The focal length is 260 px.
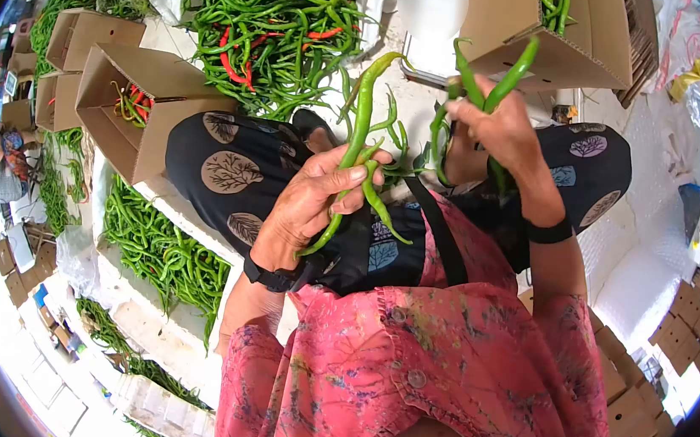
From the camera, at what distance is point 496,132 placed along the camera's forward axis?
21.3 centimetres

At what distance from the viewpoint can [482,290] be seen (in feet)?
0.83

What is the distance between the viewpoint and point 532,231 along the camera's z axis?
320mm

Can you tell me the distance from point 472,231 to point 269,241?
0.961 ft

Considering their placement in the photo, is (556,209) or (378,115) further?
(378,115)

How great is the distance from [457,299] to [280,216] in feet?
0.68

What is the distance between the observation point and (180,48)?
582 mm

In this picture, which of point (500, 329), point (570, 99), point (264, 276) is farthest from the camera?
point (570, 99)

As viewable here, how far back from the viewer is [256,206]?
299 mm

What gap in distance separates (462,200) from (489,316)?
0.21 meters

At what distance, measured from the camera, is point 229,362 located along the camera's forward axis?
0.24 meters

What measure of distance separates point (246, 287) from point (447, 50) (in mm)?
577

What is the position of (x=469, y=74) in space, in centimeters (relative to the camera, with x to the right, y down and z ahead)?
(11.9, -14.1, 21.0)

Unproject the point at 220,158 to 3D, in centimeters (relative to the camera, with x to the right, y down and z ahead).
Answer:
(-13.9, -6.1, 25.0)

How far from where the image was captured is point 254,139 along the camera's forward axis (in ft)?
0.95

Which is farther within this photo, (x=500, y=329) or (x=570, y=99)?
(x=570, y=99)

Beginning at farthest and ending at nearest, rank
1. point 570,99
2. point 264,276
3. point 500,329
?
1. point 570,99
2. point 264,276
3. point 500,329

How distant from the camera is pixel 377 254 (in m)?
0.34

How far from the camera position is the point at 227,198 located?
27.1 cm

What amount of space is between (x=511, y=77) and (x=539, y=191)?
114 mm

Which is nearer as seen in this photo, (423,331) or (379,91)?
(423,331)

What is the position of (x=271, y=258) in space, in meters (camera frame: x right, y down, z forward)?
(-0.094, 0.049, 0.301)

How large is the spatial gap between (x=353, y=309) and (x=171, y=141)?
27.9cm
